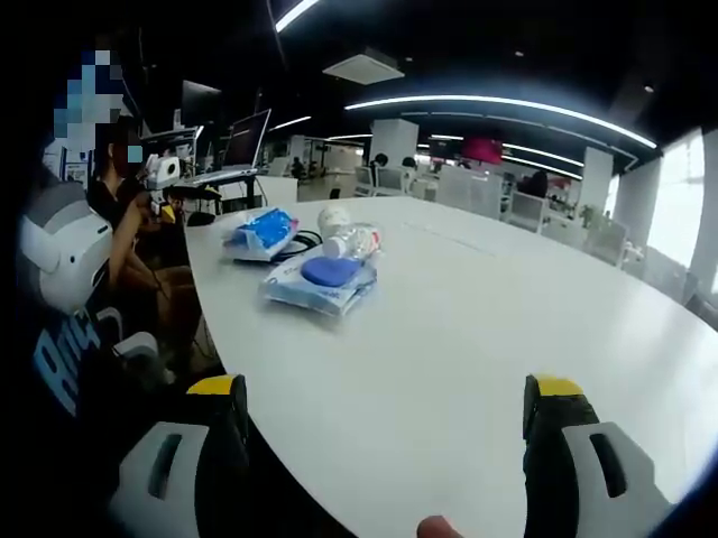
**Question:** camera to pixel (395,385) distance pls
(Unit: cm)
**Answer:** 19.0 centimeters, roughly.

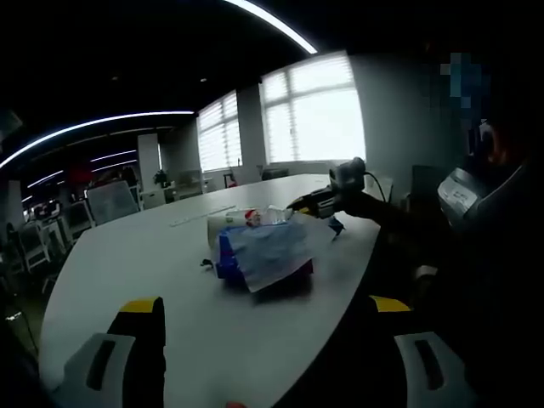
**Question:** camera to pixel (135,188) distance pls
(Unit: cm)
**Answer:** 211.7 centimeters, roughly.

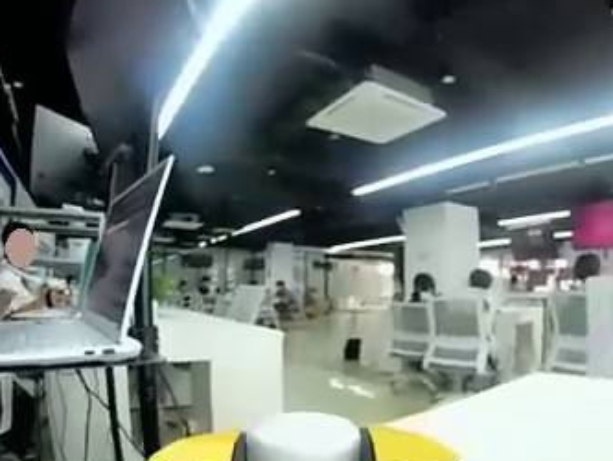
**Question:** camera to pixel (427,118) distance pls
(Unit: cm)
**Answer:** 324.7 centimeters, roughly.

